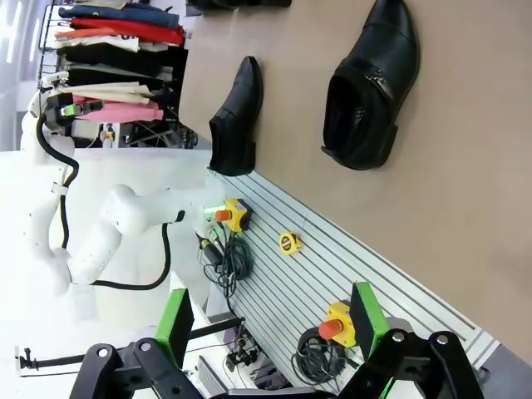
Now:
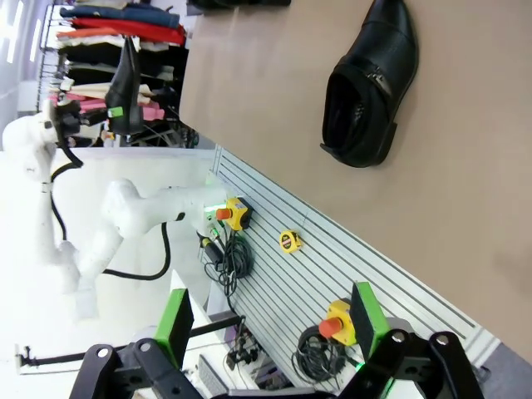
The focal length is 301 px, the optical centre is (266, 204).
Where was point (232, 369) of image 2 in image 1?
[231, 370]
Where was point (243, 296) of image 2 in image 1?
[242, 298]
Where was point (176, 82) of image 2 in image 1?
[175, 83]
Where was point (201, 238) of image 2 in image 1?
[200, 239]
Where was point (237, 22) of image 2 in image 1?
[237, 23]
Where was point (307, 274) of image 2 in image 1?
[306, 276]
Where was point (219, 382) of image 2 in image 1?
[218, 383]
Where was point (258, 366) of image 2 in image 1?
[257, 367]
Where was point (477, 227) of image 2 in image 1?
[478, 230]
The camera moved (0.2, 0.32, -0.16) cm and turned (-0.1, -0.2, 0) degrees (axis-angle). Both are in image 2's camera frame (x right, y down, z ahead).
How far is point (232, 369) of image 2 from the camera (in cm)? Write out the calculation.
Same point in image 1: (231, 370)
Lens distortion: too large to triangulate
Depth ≈ 90.5 cm
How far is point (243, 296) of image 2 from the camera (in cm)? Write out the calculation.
Same point in image 1: (242, 298)
Lens distortion: small
Corrected for the turn = (242, 298) rotated by (0.1, 0.2, 0) degrees = (243, 297)
Disparity in y = 297 - 296 = 1 px, too small to triangulate
Depth ≈ 103.2 cm
